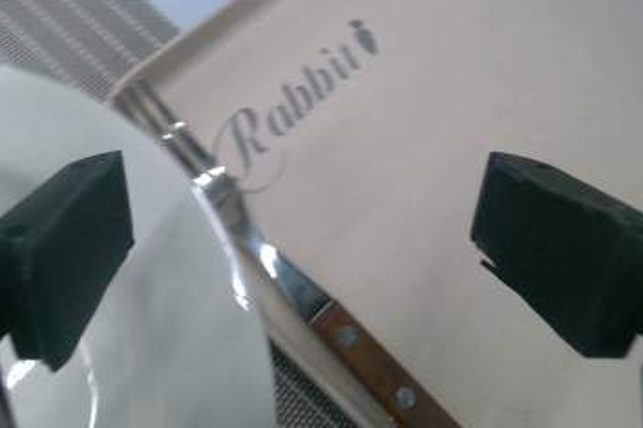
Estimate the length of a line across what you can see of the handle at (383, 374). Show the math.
Real size ≈ 1.3 cm
Opposite edges: (368, 390), (397, 362)
Size in the image = √((397 - 368)² + (390 - 362)²) = 40 px
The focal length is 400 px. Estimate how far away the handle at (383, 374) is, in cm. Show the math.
Distance from the camera = focal length × real size / size in the image = 400 × 1.3 / 40 = 13.0 cm
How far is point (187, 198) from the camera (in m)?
0.118
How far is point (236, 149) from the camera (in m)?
0.160
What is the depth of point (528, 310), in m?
0.151
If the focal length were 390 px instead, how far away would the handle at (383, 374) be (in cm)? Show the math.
Distance from the camera = focal length × real size / size in the image = 390 × 1.3 / 40 = 12.7 cm
